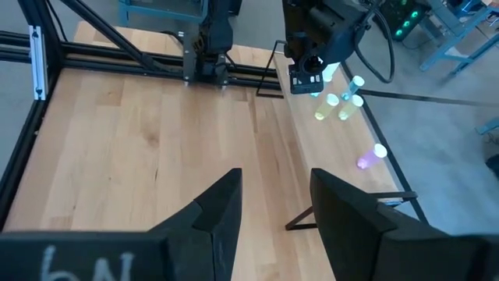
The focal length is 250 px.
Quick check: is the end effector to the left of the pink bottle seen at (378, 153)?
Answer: Yes.
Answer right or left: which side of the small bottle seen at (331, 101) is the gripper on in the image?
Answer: Left.
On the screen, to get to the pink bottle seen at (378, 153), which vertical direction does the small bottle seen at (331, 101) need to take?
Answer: Down.
